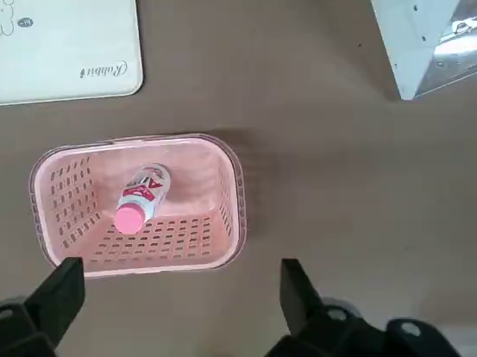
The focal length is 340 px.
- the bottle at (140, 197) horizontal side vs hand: left
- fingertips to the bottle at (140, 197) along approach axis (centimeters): 30.4
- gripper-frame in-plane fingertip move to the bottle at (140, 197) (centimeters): left by 8.3, down by 4.8
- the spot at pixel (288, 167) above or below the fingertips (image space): above
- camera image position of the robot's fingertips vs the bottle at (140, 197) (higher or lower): lower
